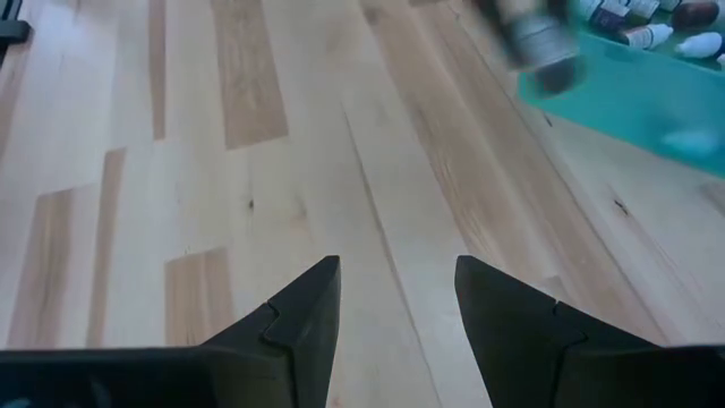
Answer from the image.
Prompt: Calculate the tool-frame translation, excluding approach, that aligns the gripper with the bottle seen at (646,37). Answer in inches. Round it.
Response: 8 in to the right / 3 in up

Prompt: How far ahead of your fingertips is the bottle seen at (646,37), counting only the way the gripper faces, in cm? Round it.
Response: 21 cm

